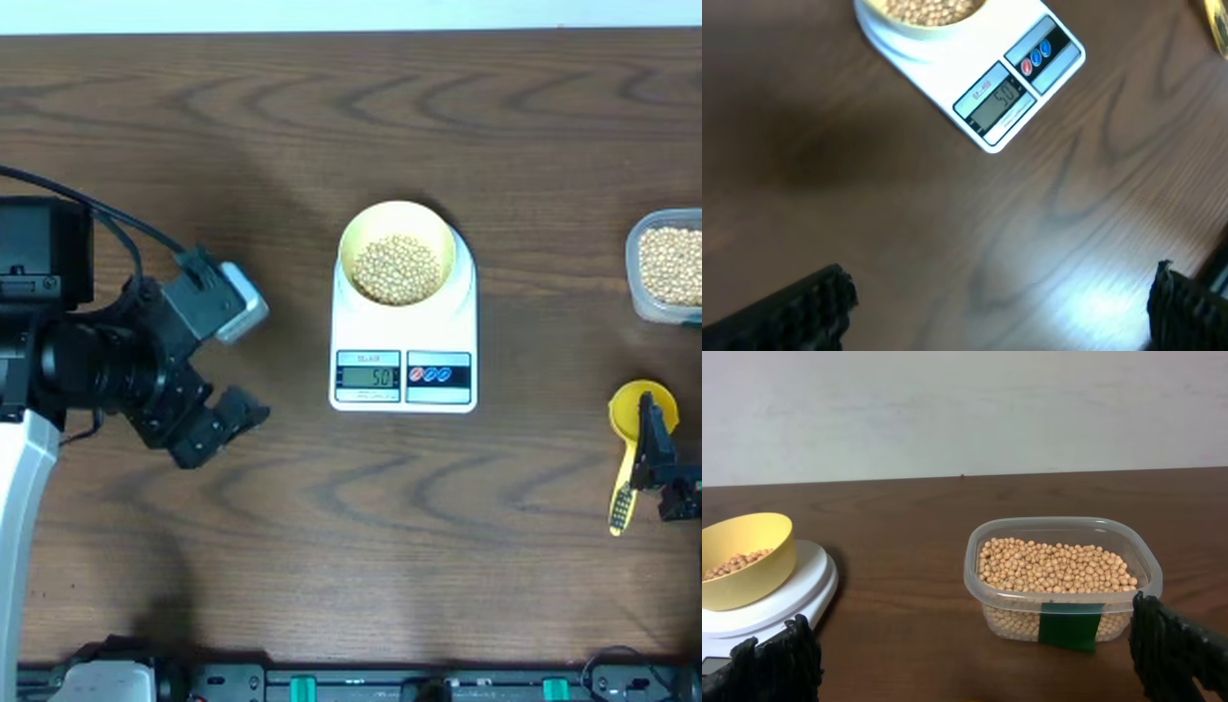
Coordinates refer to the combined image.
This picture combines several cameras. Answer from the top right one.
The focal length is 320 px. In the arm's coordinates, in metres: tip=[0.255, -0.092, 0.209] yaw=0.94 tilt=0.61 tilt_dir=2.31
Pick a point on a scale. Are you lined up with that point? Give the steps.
Scale: pixel (1011, 83)
Spot straight below the gripper: (971, 240)
Error right in the image ≈ 0.035 m
Error up in the image ≈ 0.153 m
Image right, in the arm's axes = (cos(yaw), sin(yaw)) = (cos(0.94), sin(0.94)) = (0.590, 0.808)
Image up, in the arm's axes = (-sin(yaw), cos(yaw)) = (-0.808, 0.590)
Move = error right × image right + error up × image up = 0.035 × (0.590, 0.808) + 0.153 × (-0.808, 0.590) = (-0.103, 0.119) m
Goal = tip + move = (0.255, -0.092) + (-0.103, 0.119) = (0.152, 0.027) m
Length of the move = √((-0.103)² + 0.119²) = 0.157 m
Lined up (within 0.02 m)? 0.157 ≥ 0.02, so no
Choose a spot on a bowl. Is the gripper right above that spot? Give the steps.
Bowl: pixel (898, 24)
Spot straight below the gripper: (971, 240)
Error right in the image ≈ -0.064 m
Error up in the image ≈ 0.170 m
Image right, in the arm's axes = (cos(yaw), sin(yaw)) = (cos(0.94), sin(0.94)) = (0.590, 0.808)
Image up, in the arm's axes = (-sin(yaw), cos(yaw)) = (-0.808, 0.590)
Move = error right × image right + error up × image up = -0.064 × (0.590, 0.808) + 0.170 × (-0.808, 0.590) = (-0.175, 0.049) m
Goal = tip + move = (0.255, -0.092) + (-0.175, 0.049) = (0.080, -0.043) m
Length of the move = √((-0.175)² + 0.049²) = 0.182 m
Lined up (within 0.02 m)? 0.182 ≥ 0.02, so no
